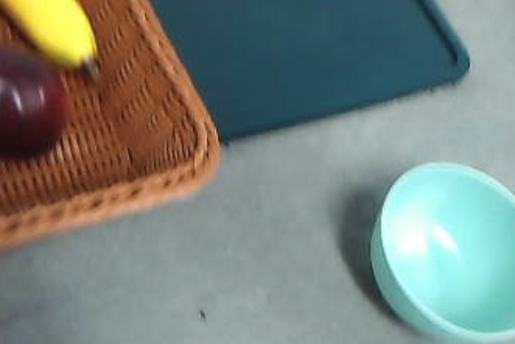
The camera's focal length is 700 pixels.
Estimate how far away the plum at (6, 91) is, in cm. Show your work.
Physical span: about 5.8 cm
Endpoints: (6, 47), (6, 157)
Span in the image = 157 - 47 = 110 px
Distance from the camera = focal length * physical span / span in the image = 700 * 5.8 / 110 = 36.9 cm
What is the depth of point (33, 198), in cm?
39.9
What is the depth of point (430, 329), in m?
0.433
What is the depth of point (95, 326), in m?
0.389
